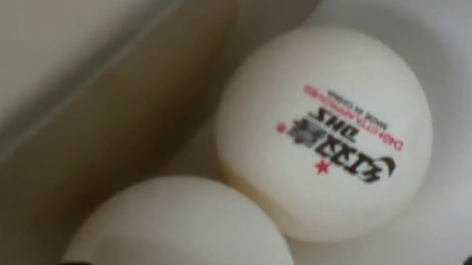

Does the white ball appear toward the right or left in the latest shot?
Right
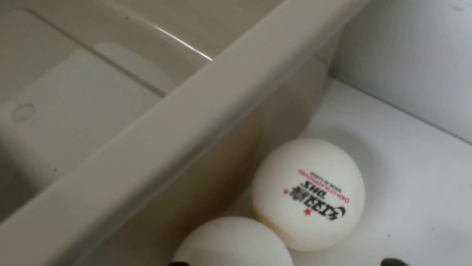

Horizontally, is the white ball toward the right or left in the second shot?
Right
